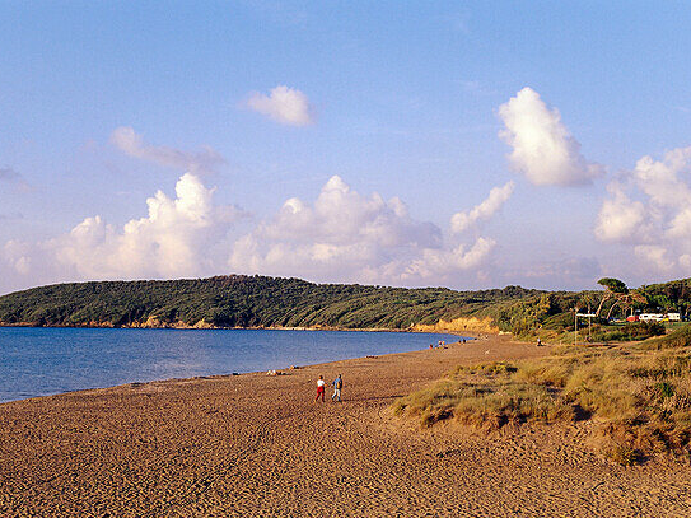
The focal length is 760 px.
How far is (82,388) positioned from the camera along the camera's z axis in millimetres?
28997

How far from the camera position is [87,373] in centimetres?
3723

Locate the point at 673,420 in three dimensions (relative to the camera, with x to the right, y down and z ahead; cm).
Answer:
(451, 222, 1057)

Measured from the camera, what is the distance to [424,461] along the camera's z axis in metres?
10.8

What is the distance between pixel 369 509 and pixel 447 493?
43.7 inches

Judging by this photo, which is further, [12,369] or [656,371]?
[12,369]

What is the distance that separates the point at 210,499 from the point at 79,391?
18.1 meters

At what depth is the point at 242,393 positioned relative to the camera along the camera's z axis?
21.8 m

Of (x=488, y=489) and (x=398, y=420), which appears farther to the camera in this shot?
(x=398, y=420)

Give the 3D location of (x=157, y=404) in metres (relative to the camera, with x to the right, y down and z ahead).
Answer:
(-4.87, 3.75, 19.68)

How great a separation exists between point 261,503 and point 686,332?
27.8m

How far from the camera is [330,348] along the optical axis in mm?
70610

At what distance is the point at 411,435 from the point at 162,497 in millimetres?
4665

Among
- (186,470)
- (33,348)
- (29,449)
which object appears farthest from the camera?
(33,348)

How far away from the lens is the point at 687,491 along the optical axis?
8.57 metres

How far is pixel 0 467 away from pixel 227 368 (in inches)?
1208

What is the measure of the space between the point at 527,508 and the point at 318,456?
13.2 feet

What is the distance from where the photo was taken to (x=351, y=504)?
8.67m

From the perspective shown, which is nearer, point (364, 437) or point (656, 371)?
point (364, 437)

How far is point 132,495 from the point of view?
9322 millimetres

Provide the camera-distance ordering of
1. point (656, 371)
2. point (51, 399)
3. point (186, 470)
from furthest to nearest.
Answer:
point (51, 399) > point (656, 371) > point (186, 470)

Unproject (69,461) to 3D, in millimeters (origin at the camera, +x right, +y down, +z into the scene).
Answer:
(-4218, 3091, 11611)

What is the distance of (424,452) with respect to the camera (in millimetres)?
11338
